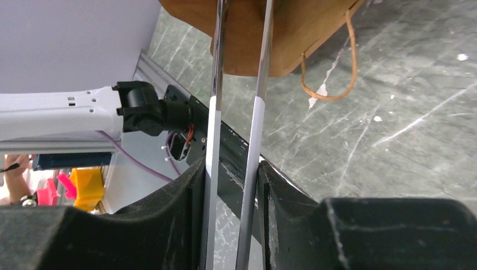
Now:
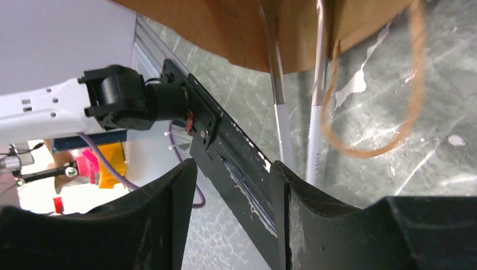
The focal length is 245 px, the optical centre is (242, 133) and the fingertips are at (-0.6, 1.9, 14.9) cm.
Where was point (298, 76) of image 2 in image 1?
[282, 90]
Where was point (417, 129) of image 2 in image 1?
[357, 115]
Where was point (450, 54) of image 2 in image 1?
[370, 72]
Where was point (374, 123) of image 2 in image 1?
[333, 115]
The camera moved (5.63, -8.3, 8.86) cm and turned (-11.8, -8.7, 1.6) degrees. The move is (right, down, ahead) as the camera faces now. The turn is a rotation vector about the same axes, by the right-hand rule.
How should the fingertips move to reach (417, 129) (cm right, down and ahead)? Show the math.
Same point in image 1: (357, 115)
Lens distortion: small
Corrected for the turn = (357, 115) rotated by (11.8, 8.7, -1.6) degrees = (411, 54)
Parallax in y = 54 - 129 = -75 px
Pixels from centre = 54 - 133 = -79 px
Depth = (focal length * move down - pixels from centre * move ahead) / parallax = (245 * (-8.3) - (-79) * 8.86) / (-75) = (-2033.5 - (-699.94)) / (-75) = -1333.56 / (-75) = 17.8 cm
Right of the camera: about 12.9 cm
Down from the camera: about -0.3 cm
Offset = (right, down, depth) - fingertips = (12.9, -0.3, 17.8) - (-0.6, 1.9, 14.9) = (13.5, -2.2, 2.9) cm
Is that point where the fingertips would close? no
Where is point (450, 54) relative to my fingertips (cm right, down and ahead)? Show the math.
Same point in image 1: (370, 72)
Lens distortion: small
Corrected for the turn = (370, 72) rotated by (11.8, 8.7, -1.6) degrees = (433, 0)
Parallax in y = 0 - 54 = -54 px
Pixels from centre = 0 - 133 = -133 px
Depth = (focal length * move down - pixels from centre * move ahead) / parallax = (245 * (-8.3) - (-133) * 8.86) / (-54) = (-2033.5 - (-1178.38)) / (-54) = -855.12 / (-54) = 15.8 cm
Right of the camera: about 13.6 cm
Down from the camera: about -5.2 cm
Offset = (right, down, depth) - fingertips = (13.6, -5.2, 15.8) - (-0.6, 1.9, 14.9) = (14.2, -7.1, 0.9) cm
Is that point where the fingertips would close? no
